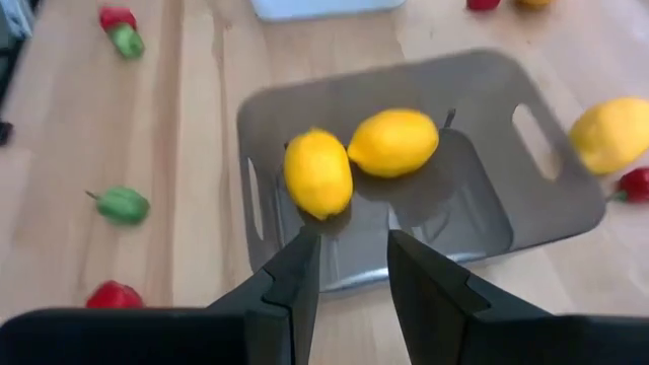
From the camera's view, would pushing the yellow lemon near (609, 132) on its left side make it slide toward the green pepper near (123, 206)?
Answer:
no
Which side edge of the image, right or left, would the yellow lemon reach if pushed sideways along the longest route out?
Answer:
left
